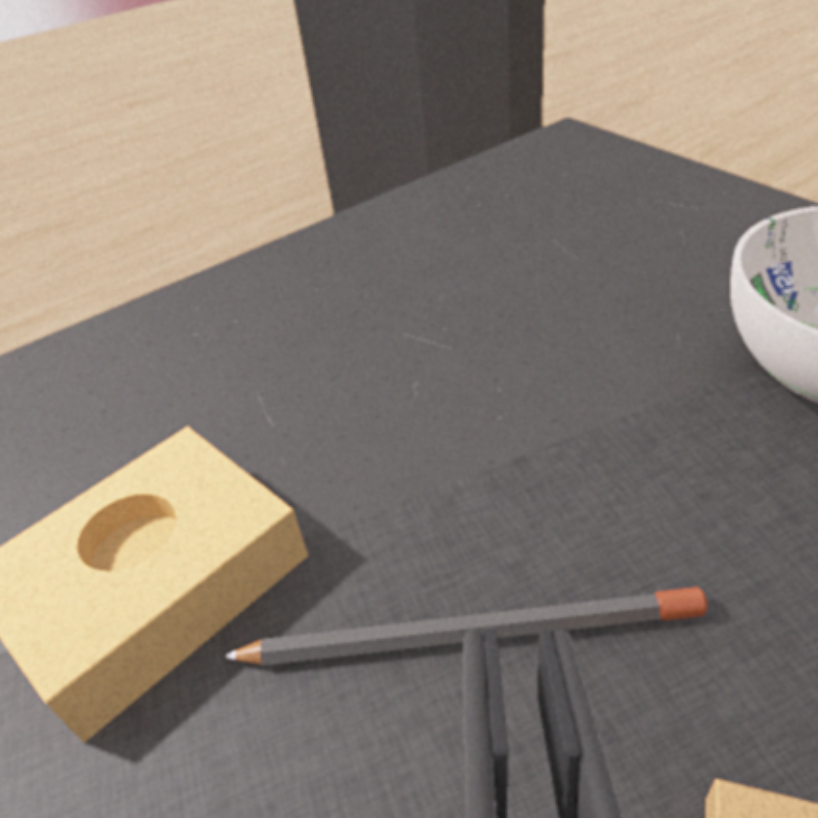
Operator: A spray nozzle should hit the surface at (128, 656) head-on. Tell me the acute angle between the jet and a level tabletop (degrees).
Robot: 0
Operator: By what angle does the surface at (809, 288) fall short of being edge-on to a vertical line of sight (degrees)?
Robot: 37
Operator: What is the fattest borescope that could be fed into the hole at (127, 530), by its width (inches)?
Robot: 1.2
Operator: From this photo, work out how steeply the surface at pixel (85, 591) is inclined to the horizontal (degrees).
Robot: 0
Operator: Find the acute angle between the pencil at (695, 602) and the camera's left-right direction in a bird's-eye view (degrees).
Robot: 3
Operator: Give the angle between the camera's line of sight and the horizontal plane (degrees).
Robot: 42
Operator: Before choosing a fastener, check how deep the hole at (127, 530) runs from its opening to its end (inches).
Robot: 0.4
